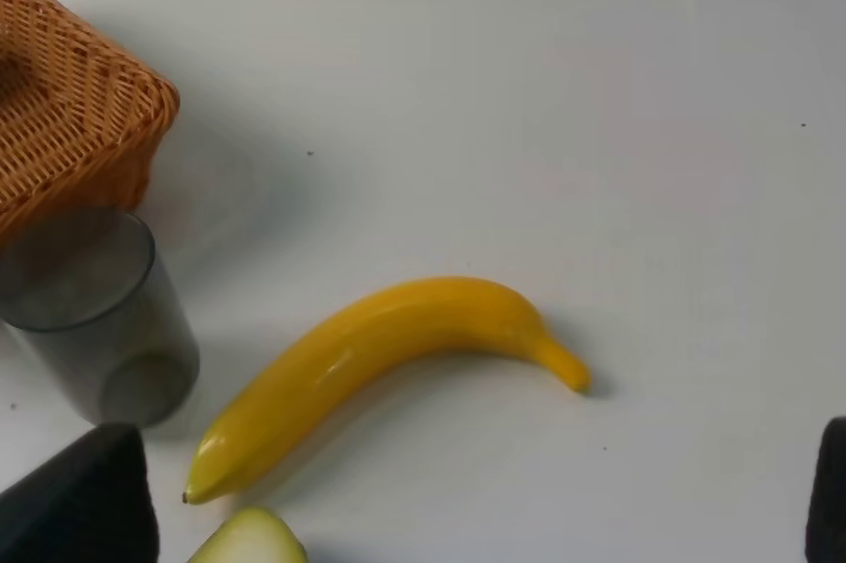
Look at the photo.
### Is the banana at pixel 373,368 less than 50 cm from the gripper's fingertips?
Yes.

